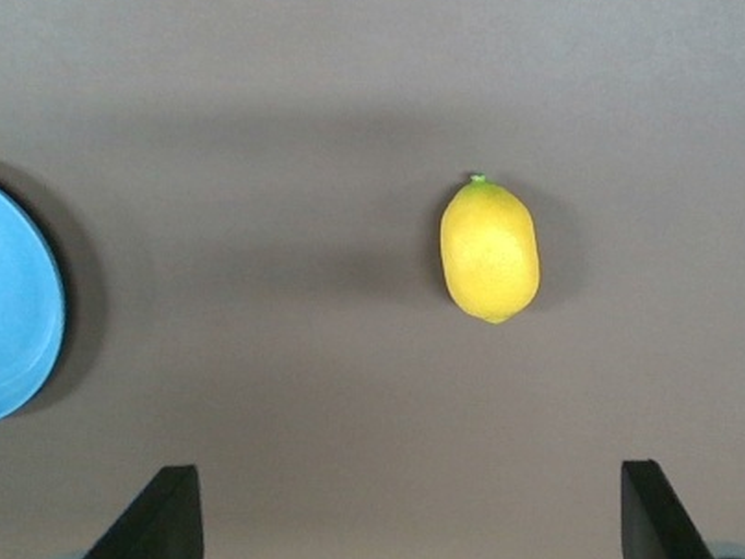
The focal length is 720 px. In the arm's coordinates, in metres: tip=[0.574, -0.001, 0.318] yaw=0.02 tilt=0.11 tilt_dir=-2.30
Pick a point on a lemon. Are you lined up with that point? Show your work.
Lemon: pixel (485, 227)
Where the gripper would land: (471, 224)
Gap right in the picture ≈ 0.008 m
Gap up in the picture ≈ -0.001 m
Picture right, in the arm's axes = (cos(yaw), sin(yaw)) = (cos(0.02), sin(0.02)) = (1.000, 0.020)
Picture up, in the arm's axes = (-sin(yaw), cos(yaw)) = (-0.020, 1.000)
Move = gap right × picture right + gap up × picture up = 0.008 × (1.000, 0.020) + (-0.001) × (-0.020, 1.000) = (0.008, -0.001) m
New position = tip + move = (0.574, -0.001) + (0.008, -0.001) = (0.582, -0.002) m
Distance to move = √(0.008² + (-0.001)²) = 0.008 m
Lined up (within 0.02 m)? 0.008 < 0.02, so yes
